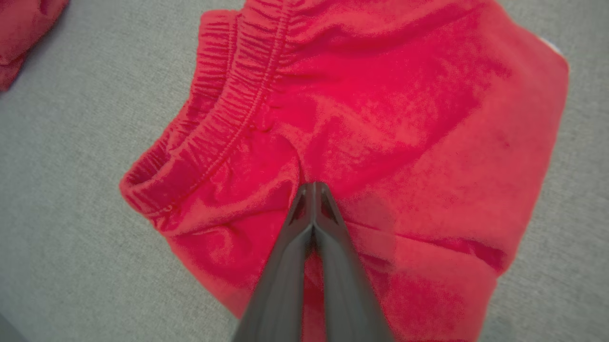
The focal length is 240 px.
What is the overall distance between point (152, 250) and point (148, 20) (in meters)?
0.16

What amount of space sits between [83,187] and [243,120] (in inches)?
5.10

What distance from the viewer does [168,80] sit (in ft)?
0.51

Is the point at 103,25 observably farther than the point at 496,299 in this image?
Yes

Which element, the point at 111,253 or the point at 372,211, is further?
the point at 111,253

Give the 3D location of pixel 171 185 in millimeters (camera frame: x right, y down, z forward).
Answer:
(-61, 7, 107)

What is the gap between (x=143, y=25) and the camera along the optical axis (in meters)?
0.17

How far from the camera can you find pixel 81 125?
16.0 cm

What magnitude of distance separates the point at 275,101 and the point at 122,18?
159mm

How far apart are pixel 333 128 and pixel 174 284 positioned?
0.411 feet

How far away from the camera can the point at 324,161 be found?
0.11 m

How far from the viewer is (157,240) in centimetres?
13.8

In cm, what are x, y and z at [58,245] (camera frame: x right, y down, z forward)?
(-16.9, 5.2, 15.2)

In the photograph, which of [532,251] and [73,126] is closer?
[532,251]

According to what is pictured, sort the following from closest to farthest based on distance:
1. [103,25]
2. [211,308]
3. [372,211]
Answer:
[372,211] < [211,308] < [103,25]

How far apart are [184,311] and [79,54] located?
205mm

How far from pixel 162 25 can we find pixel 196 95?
97mm

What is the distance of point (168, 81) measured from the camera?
154mm

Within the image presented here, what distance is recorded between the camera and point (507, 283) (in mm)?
108

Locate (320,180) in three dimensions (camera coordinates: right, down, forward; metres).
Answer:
(0.008, 0.005, 0.110)

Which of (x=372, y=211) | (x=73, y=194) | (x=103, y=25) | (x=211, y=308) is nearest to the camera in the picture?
(x=372, y=211)

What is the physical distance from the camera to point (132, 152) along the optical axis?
0.15m

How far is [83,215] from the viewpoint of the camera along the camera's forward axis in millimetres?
150
